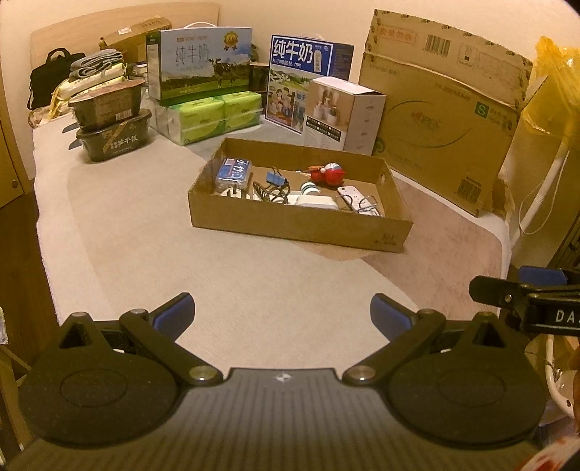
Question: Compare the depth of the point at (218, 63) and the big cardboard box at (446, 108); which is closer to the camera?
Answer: The big cardboard box at (446, 108).

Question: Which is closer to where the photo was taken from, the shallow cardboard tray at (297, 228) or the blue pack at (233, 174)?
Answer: The shallow cardboard tray.

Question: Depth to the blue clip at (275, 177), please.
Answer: 510 millimeters.

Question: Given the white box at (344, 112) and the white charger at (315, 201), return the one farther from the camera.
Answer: The white box.

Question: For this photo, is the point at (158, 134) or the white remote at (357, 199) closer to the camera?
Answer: The white remote at (357, 199).

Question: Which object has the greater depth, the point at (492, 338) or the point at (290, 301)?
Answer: The point at (290, 301).

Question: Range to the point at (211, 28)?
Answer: 525 millimeters.

